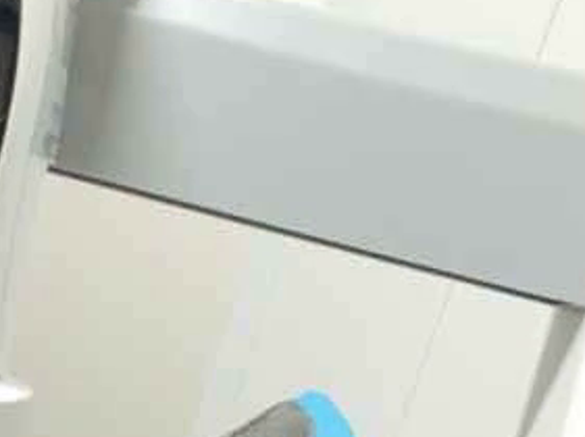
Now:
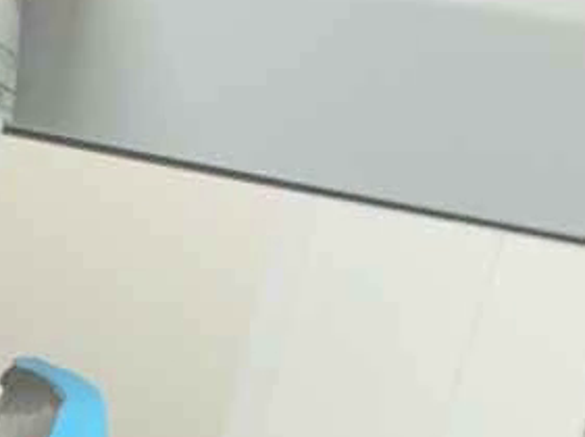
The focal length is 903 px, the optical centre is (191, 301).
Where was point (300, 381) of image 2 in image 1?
[264, 401]
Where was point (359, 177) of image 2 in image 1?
[339, 228]
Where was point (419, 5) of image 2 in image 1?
[397, 90]
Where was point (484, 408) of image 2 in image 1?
[430, 433]
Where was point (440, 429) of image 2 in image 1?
out of view
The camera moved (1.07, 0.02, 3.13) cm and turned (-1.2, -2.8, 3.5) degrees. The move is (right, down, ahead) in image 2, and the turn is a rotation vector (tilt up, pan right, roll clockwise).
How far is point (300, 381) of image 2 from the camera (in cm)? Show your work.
Same point in image 1: (264, 401)
Lens distortion: small
With the camera's turn undone = (264, 401) rotated by (1.2, 2.8, -3.5) degrees = (314, 376)
Shift in x = 314 - 300 = 14 px
Pixels from centre = 314 - 191 = 123 px
Depth = (focal length * move right - pixels from centre * move ahead) / shift = (903 * 1.07 - 123 * 3.13) / 14 = (966.21 - 384.99) / 14 = 581.22 / 14 = 41.5 cm
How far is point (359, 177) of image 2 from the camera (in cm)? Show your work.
Same point in image 1: (339, 228)
Lens distortion: small
With the camera's turn undone = (339, 228) rotated by (1.2, 2.8, -3.5) degrees = (380, 198)
Shift in x = 380 - 359 = 21 px
Pixels from centre = 380 - 191 = 189 px
Depth = (focal length * move right - pixels from centre * move ahead) / shift = (903 * 1.07 - 189 * 3.13) / 21 = (966.21 - 591.57) / 21 = 374.64 / 21 = 17.8 cm
